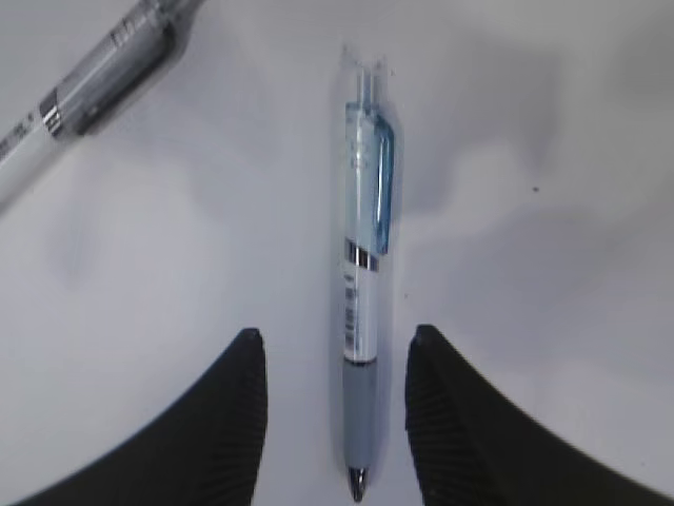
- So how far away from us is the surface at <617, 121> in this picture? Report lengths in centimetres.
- 17.0cm
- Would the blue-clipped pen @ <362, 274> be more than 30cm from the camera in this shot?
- Nope
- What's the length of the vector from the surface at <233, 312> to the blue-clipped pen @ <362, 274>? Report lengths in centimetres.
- 4.8cm
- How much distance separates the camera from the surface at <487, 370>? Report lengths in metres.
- 0.188m
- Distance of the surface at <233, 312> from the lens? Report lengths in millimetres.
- 181mm
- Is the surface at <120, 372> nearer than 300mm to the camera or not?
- Yep
